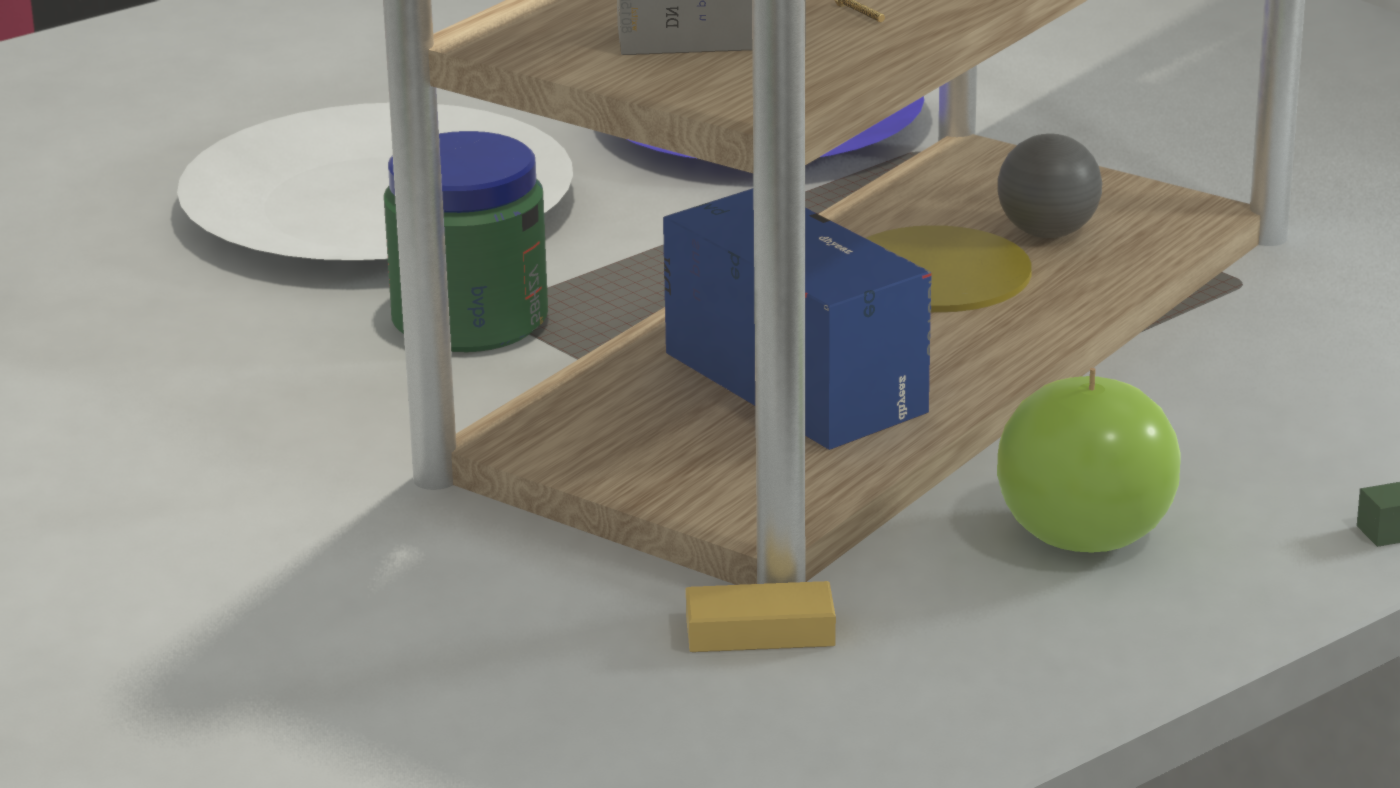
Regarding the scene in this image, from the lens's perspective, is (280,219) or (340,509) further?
(280,219)

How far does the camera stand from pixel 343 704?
140.8 centimetres

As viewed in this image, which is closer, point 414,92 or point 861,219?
point 414,92

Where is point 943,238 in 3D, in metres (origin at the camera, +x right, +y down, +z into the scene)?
(0.132, -0.084, 1.775)

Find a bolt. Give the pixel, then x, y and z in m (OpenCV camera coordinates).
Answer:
(861, 9), at (0.074, -0.177, 1.505)

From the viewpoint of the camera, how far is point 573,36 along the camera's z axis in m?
1.49

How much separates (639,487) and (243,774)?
26.7cm

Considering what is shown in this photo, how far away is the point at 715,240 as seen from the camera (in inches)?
63.05

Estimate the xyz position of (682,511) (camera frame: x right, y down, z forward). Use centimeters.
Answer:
(-0.8, 5.5, 151.8)

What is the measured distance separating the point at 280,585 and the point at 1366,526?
504 mm

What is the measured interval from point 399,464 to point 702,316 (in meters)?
0.17

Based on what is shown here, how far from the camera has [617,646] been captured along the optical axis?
4.747 ft

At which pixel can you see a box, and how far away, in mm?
[843, 317], 1542 mm

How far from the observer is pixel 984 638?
1.45 meters

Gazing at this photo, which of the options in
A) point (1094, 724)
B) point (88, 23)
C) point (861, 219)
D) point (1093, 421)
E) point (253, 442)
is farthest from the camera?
point (88, 23)

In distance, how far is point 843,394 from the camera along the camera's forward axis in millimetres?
1560

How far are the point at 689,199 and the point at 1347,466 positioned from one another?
18.13 inches

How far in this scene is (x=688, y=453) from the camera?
61.76 inches

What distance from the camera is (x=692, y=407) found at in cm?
161.1
